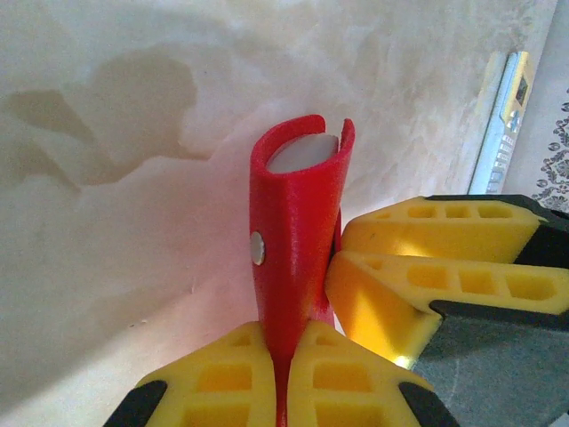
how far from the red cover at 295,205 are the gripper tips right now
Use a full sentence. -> Distance from the claw tips to the red cover at 295,205 is estimated at 1.8 inches.
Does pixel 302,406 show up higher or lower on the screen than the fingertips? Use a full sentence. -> In the picture, pixel 302,406 appears lower than the fingertips.
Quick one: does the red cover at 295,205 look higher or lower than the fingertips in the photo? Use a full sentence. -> The red cover at 295,205 is higher in the photo.
